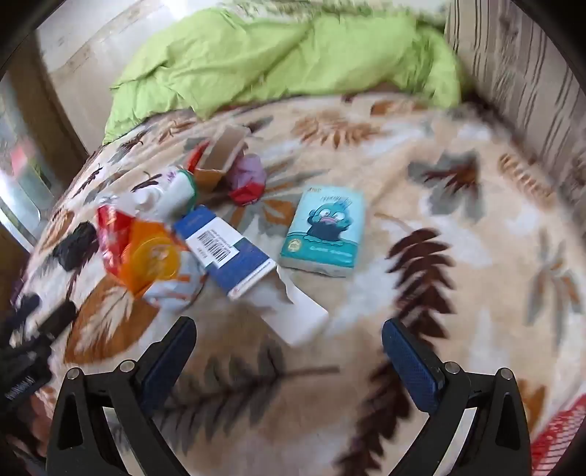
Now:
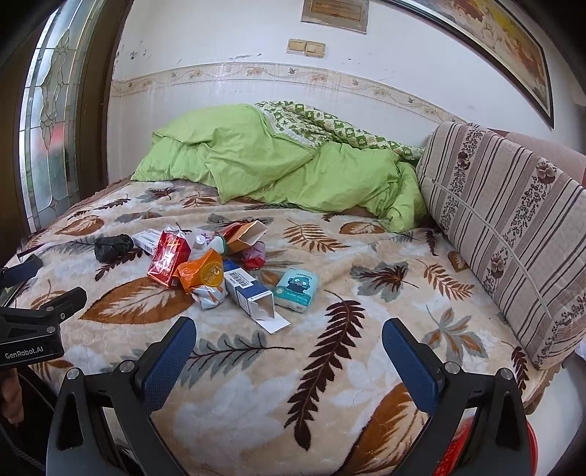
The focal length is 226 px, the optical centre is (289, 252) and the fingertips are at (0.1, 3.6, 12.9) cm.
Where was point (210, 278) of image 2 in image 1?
[157, 267]
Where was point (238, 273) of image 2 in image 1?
[212, 232]
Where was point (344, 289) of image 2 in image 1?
[407, 205]
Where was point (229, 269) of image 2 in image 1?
[199, 227]
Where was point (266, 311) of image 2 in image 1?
[275, 292]
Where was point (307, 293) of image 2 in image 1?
[348, 237]
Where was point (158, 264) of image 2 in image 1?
[106, 255]
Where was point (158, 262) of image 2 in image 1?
[105, 252]
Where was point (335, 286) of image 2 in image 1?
[392, 202]
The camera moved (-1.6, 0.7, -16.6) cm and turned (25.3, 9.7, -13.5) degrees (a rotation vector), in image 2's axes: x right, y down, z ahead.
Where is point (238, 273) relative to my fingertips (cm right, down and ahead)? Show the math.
In image 1: (212, 232)
Lens distortion: small
With the camera's turn undone = (212, 232) rotated by (-25.3, -9.7, 13.5) degrees = (157, 312)
Disparity in x = 157 - 238 = -81 px
Pixels from centre = 157 - 289 = -132 px
Depth = (focal length × move right - pixels from centre × move ahead) / disparity = (226 × (-1.6) - (-132) × (-16.6)) / (-81) = (-361.6 - 2191.2) / (-81) = -2552.8 / (-81) = 31.5 cm
Right of the camera ≈ -7.3 cm
Down from the camera ≈ 3.0 cm
Offset = (right, down, depth) - fingertips = (-7.3, 3.0, 31.5) - (0.1, 3.6, 12.9) = (-7.4, -0.6, 18.6) cm
Would the fingertips close on that exact spot? no
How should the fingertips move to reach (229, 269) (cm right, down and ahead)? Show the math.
In image 1: (199, 227)
Lens distortion: small
With the camera's turn undone = (199, 227) rotated by (-25.3, -9.7, 13.5) degrees = (144, 303)
Disparity in x = 144 - 229 = -85 px
Pixels from centre = 144 - 289 = -145 px
Depth = (focal length × move right - pixels from centre × move ahead) / disparity = (226 × (-1.6) - (-145) × (-16.6)) / (-85) = (-361.6 - 2407) / (-85) = -2768.6 / (-85) = 32.6 cm
Right of the camera ≈ -8.8 cm
Down from the camera ≈ 2.5 cm
Offset = (right, down, depth) - fingertips = (-8.8, 2.5, 32.6) - (0.1, 3.6, 12.9) = (-8.9, -1.1, 19.7) cm
Would the fingertips close on that exact spot? no
